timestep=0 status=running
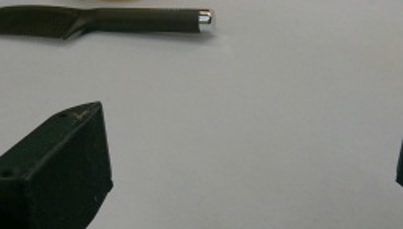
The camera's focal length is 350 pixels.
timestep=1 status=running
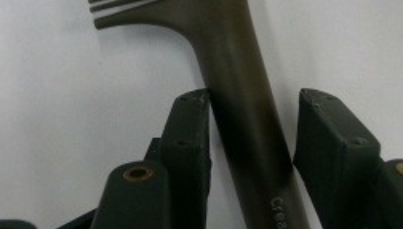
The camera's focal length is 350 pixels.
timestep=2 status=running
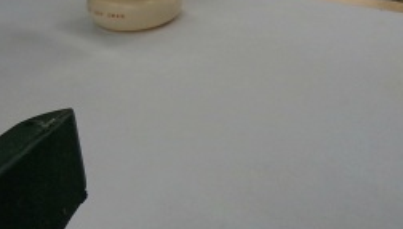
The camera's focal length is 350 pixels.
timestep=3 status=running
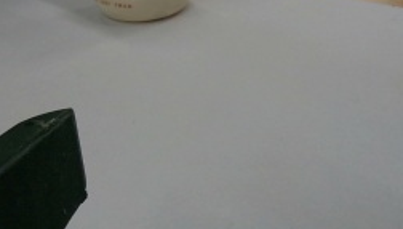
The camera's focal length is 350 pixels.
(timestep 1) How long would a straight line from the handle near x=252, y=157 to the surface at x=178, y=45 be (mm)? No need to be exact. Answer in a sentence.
The real-world distance between the handle near x=252, y=157 and the surface at x=178, y=45 is approximately 44 mm.
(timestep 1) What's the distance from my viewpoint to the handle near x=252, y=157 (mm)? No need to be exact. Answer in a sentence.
The handle near x=252, y=157 is at a depth of 91 mm.
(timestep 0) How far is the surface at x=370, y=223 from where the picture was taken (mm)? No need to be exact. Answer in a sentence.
The distance from the camera to the surface at x=370, y=223 comes out to 145 mm.
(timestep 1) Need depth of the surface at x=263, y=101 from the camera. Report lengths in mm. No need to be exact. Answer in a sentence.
The surface at x=263, y=101 sits 92 mm from the camera.
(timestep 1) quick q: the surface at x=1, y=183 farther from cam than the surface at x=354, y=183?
Yes.
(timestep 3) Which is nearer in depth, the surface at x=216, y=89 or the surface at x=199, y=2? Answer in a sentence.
Weighing the surface at x=216, y=89 against the surface at x=199, y=2 for camera distance, the nearer is the surface at x=216, y=89.
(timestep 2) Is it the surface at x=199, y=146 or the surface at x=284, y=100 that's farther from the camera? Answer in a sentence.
Of the two, the surface at x=199, y=146 and the surface at x=284, y=100, the farther is the surface at x=284, y=100.
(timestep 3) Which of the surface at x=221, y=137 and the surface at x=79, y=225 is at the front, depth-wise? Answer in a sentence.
Weighing the surface at x=221, y=137 against the surface at x=79, y=225 for camera distance, the nearer is the surface at x=79, y=225.
